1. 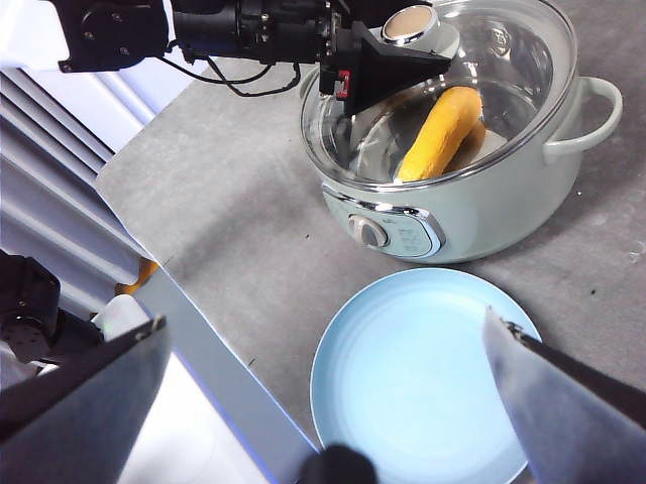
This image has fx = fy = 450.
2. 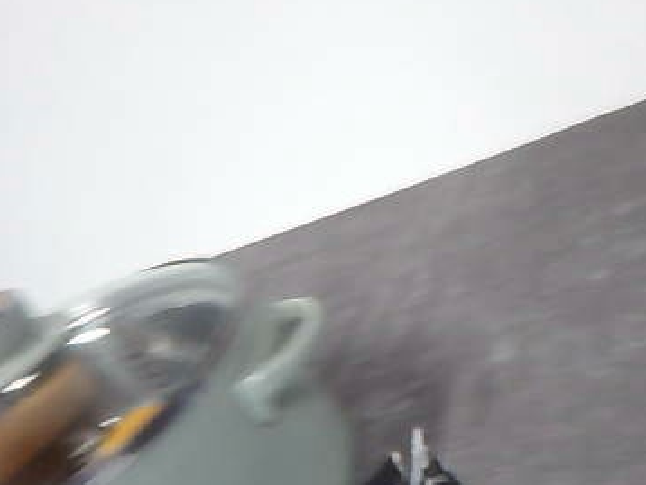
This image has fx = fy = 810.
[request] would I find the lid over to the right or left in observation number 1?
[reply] right
